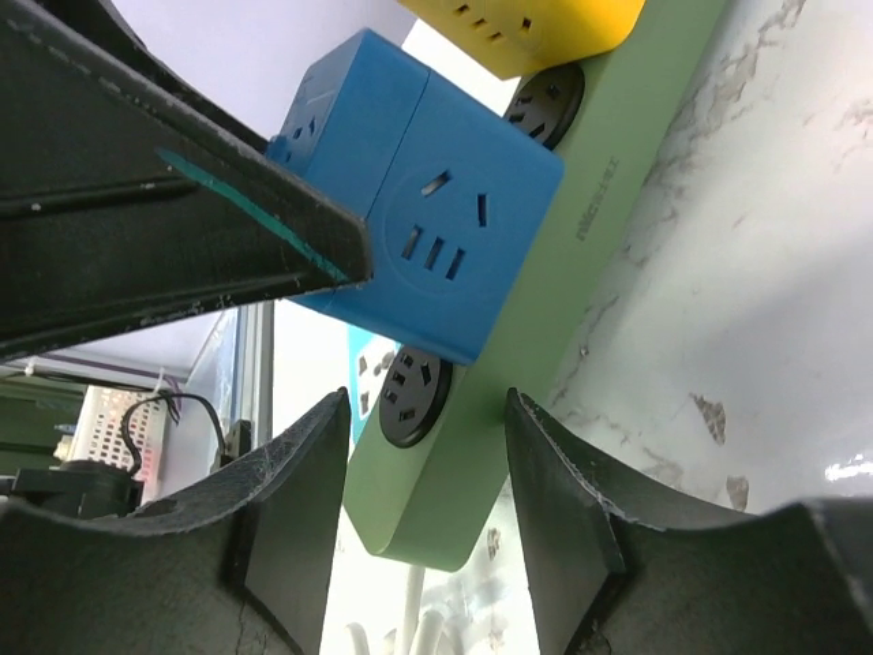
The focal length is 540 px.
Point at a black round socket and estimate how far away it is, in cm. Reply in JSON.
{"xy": [416, 385], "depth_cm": 15.6}
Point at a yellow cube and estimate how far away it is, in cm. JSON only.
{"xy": [516, 37], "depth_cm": 15.3}
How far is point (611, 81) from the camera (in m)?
0.14
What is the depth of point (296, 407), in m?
0.39
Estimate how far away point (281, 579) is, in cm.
8.3
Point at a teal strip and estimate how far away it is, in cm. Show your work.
Location: (193, 171)
Endpoints: (162, 149), (347, 277)
Apparent size = √((347 − 162)² + (277 − 149)²) = 225 px
True size ≈ 3.9 cm
Depth = focal length × true size ÷ apparent size = 540 × 3.9 ÷ 225 = 9.4 cm
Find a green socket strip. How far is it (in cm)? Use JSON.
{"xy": [419, 501], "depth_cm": 14.8}
